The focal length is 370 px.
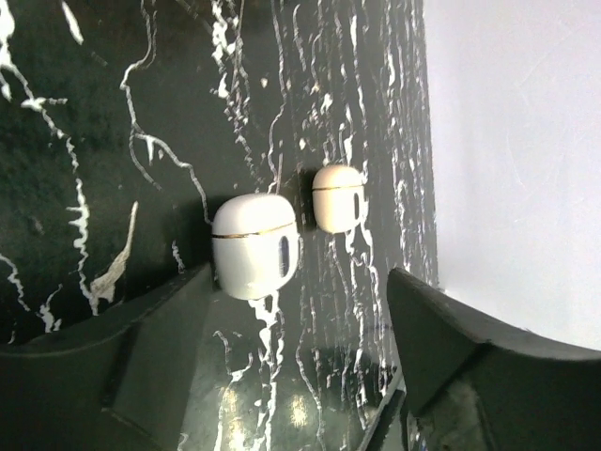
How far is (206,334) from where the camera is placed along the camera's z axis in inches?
6.07

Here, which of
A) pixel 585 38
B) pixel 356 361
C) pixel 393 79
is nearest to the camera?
pixel 356 361

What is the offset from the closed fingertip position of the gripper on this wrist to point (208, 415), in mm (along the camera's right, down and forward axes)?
(-38, 60, 5)

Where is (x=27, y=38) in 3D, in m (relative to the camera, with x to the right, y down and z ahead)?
(-0.074, -0.051, 0.098)

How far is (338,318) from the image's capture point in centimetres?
27.8

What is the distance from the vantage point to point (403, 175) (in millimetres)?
472

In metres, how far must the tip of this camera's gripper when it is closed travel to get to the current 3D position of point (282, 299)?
0.063

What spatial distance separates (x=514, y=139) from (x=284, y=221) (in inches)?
25.52

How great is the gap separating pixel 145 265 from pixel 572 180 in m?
0.732

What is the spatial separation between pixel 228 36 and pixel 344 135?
14.2 centimetres

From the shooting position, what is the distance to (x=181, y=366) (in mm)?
115

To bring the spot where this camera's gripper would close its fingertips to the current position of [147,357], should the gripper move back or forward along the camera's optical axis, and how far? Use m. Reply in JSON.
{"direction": "back", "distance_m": 0.060}

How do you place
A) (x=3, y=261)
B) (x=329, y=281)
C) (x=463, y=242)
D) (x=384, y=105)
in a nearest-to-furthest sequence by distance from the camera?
(x=3, y=261), (x=329, y=281), (x=384, y=105), (x=463, y=242)

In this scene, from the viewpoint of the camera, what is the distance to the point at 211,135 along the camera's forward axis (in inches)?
6.30

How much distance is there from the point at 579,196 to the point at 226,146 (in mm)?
694

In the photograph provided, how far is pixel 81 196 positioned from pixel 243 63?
4.28 inches

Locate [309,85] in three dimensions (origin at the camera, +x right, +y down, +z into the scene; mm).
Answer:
(5, -95, 242)

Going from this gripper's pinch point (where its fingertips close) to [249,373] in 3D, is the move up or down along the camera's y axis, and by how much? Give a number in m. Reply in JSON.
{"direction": "down", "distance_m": 0.052}

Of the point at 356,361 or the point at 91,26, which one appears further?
the point at 356,361

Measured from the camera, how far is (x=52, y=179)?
0.102 m

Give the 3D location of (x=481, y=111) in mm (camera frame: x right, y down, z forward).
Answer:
(330, -216, 668)

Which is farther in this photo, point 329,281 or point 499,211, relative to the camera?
point 499,211

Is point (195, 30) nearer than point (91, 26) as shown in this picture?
No

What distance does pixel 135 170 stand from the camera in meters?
0.126

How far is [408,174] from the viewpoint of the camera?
0.494 m

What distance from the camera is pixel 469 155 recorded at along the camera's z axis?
2.271ft

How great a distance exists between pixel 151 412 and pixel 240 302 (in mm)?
85
